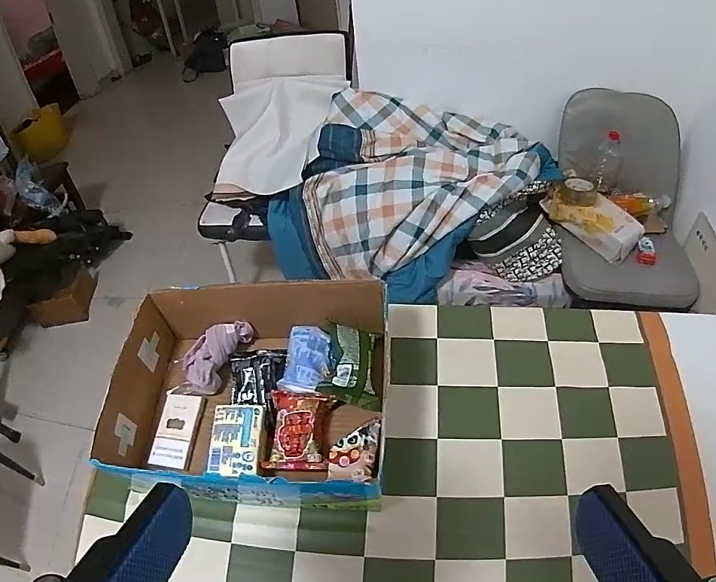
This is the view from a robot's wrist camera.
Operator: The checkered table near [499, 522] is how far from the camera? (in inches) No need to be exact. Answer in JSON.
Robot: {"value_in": 19}
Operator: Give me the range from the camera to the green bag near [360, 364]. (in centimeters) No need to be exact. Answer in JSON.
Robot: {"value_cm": 56}
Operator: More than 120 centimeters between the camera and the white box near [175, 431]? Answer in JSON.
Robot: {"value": false}
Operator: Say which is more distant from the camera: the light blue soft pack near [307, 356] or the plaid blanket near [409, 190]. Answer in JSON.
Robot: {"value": "plaid blanket"}
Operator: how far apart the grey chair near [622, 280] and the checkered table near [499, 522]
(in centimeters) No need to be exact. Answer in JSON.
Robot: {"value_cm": 86}
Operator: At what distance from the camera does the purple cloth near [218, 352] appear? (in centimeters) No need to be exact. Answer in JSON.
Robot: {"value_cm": 62}
